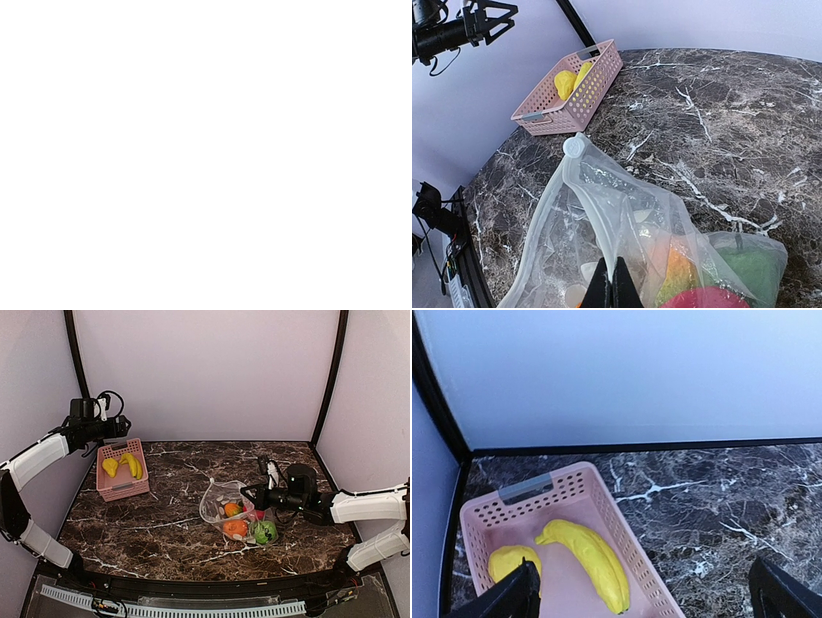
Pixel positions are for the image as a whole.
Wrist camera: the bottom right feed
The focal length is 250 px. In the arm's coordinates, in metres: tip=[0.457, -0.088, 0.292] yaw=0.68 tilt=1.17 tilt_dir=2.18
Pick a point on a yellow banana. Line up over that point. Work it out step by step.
Yellow banana: pixel (590, 563)
Going straight down, the gripper lands at: (613, 615)
Offset right in the picture ≈ -0.033 m
Offset up in the picture ≈ 0.060 m
Picture right, in the arm's axes = (cos(yaw), sin(yaw)) = (cos(0.68), sin(0.68)) = (0.778, 0.629)
Picture up, in the arm's axes = (-sin(yaw), cos(yaw)) = (-0.629, 0.778)
Move = offset right · picture right + offset up · picture up = -0.033 · (0.778, 0.629) + 0.060 · (-0.629, 0.778) = (-0.063, 0.026) m
Goal = tip + move = (0.457, -0.088) + (-0.063, 0.026) = (0.394, -0.062) m
Length of the move = √((-0.063)² + 0.026²) = 0.068 m
Already lined up (within 0.02 m)? 0.068 ≥ 0.02, so no
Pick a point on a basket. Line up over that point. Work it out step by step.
Basket: pixel (630, 548)
Going straight down, the gripper lands at: (613, 615)
Offset right in the picture ≈ 0.017 m
Offset up in the picture ≈ 0.086 m
Picture right, in the arm's axes = (cos(yaw), sin(yaw)) = (cos(0.68), sin(0.68)) = (0.778, 0.629)
Picture up, in the arm's axes = (-sin(yaw), cos(yaw)) = (-0.629, 0.778)
Move = offset right · picture right + offset up · picture up = 0.017 · (0.778, 0.629) + 0.086 · (-0.629, 0.778) = (-0.041, 0.078) m
Goal = tip + move = (0.457, -0.088) + (-0.041, 0.078) = (0.416, -0.010) m
Length of the move = √((-0.041)² + 0.078²) = 0.088 m
Already lined up (within 0.02 m)? 0.088 ≥ 0.02, so no
